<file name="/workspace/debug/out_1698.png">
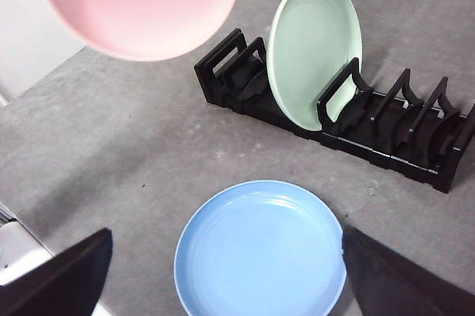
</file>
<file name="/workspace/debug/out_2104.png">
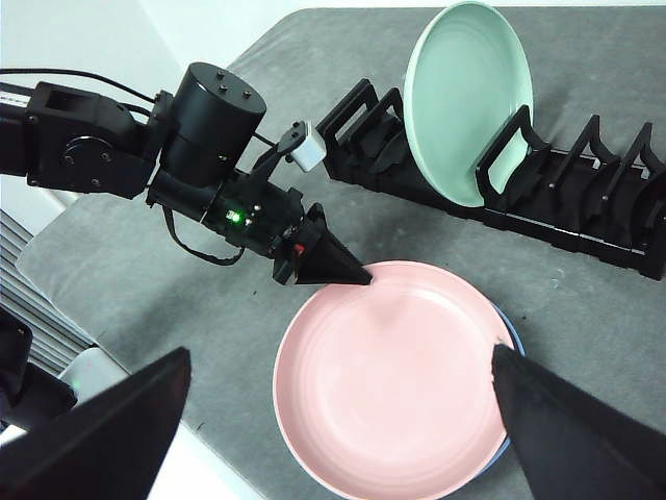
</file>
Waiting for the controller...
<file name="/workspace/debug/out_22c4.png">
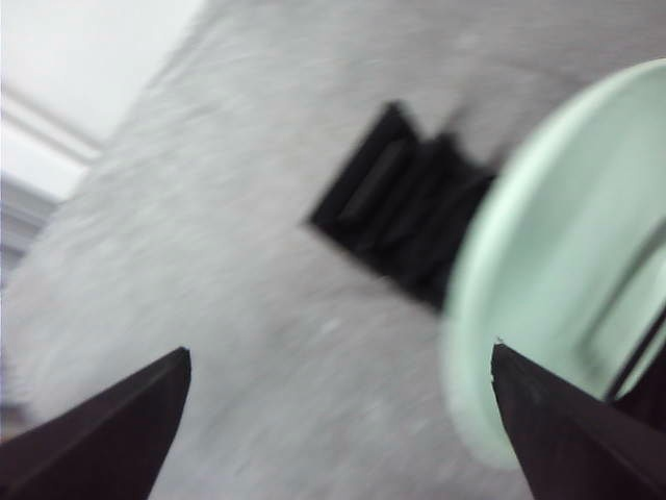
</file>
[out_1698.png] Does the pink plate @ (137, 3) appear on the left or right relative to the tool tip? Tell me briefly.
Hmm, left.
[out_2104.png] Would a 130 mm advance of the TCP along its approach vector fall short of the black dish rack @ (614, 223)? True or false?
true
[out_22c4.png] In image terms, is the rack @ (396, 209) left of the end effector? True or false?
false
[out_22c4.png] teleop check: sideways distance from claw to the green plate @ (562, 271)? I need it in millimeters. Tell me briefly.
Something like 107 mm right.
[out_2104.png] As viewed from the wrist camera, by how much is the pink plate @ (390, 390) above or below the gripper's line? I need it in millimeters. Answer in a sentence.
The pink plate @ (390, 390) is 199 mm down.
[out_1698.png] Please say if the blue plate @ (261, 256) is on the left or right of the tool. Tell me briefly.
Easy: right.
